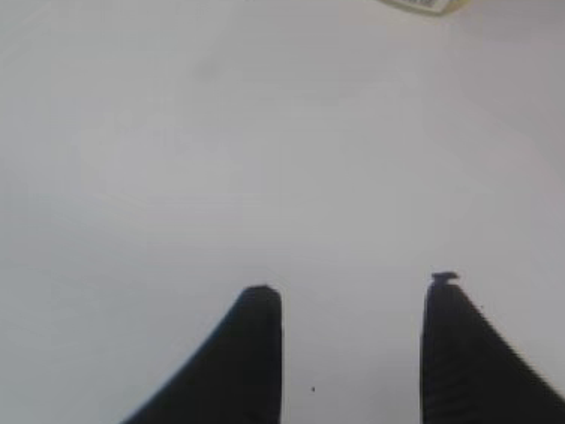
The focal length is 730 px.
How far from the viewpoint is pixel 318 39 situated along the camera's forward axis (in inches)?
13.47

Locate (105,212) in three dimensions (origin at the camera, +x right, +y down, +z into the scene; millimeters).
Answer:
(-78, 0, 336)

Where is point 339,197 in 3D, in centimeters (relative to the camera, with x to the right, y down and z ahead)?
(2.6, -0.7, 33.9)

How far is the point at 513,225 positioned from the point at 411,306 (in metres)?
0.061

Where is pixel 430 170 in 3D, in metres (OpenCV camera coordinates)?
(0.070, -0.019, 0.341)

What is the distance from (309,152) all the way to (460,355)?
9.85 inches

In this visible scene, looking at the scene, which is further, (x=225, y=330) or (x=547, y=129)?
(x=547, y=129)

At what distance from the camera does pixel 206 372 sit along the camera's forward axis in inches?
3.65

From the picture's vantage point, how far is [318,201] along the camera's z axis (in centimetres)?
33.9

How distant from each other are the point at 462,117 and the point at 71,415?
218mm

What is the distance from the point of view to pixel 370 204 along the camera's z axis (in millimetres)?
340

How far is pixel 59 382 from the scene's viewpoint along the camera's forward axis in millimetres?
333

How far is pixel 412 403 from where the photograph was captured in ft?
1.103

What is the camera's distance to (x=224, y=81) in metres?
0.340

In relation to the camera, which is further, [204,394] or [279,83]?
[279,83]

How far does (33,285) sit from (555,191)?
0.240 metres

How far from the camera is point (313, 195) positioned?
33.9cm

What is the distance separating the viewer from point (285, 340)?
0.336m

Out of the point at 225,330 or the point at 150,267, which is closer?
the point at 225,330

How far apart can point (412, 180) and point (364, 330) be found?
7.2 centimetres

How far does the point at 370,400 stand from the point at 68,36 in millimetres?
213
